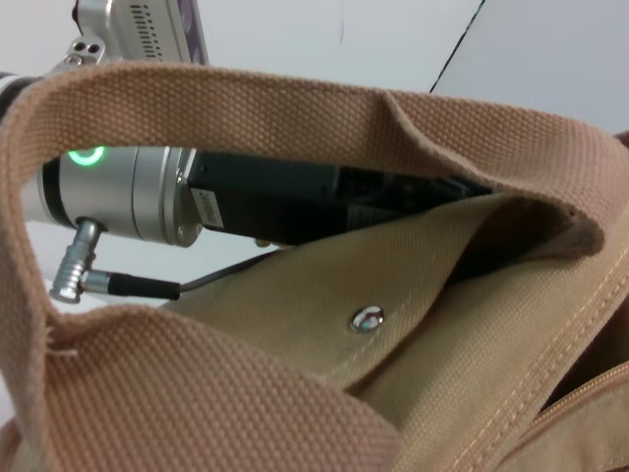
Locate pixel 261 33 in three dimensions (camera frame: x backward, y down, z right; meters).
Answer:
(-0.649, -0.221, -0.064)

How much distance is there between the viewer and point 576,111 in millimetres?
613

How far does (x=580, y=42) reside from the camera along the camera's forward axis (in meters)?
0.65

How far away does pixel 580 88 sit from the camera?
62.2 cm

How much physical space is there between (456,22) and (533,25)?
0.10 meters

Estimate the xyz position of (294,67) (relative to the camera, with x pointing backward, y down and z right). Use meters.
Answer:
(-0.677, -0.193, -0.030)

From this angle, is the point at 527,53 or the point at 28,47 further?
the point at 527,53

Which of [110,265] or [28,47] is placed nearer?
[28,47]

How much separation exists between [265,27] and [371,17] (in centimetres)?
13.3

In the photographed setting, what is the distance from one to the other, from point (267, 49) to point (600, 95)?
1.147ft

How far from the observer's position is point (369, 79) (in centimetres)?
72.3

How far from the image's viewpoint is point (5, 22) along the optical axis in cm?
52.9

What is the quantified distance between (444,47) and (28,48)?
47.7 centimetres

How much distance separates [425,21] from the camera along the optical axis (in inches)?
28.90

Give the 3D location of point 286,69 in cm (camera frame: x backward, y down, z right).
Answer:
(-67.3, -19.0, -3.9)

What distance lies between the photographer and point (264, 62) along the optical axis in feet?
2.17

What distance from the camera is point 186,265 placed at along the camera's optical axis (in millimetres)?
703

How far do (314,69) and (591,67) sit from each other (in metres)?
0.29

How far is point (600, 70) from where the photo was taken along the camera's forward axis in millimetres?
616

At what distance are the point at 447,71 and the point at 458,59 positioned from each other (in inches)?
0.74

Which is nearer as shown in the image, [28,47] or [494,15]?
[28,47]
